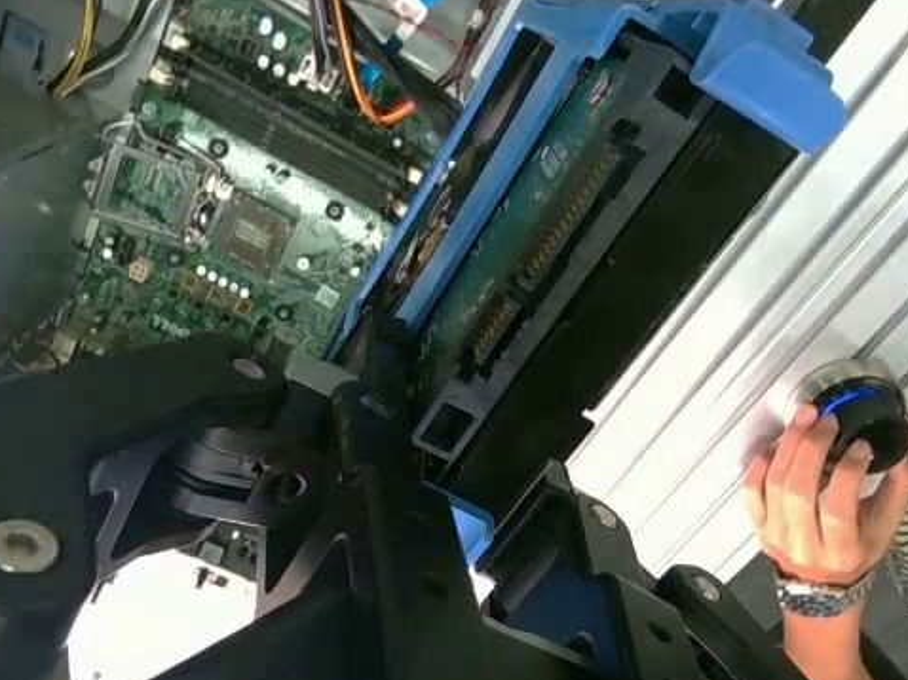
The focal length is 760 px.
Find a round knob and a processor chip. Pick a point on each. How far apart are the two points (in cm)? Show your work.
Round knob: pixel (855, 392), depth ≈ 48.8 cm
Processor chip: pixel (253, 234), depth ≈ 46.0 cm
Gap across the image ≈ 39.8 cm
Depth gap = 48.8 - 46.0 = 2.8 cm
Distance = sqrt(gap across the image^2 + depth gap^2) = sqrt(39.8^2 + 2.8^2) = 39.9 cm
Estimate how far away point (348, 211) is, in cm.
45.2
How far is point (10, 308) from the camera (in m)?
0.405
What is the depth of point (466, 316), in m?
0.138
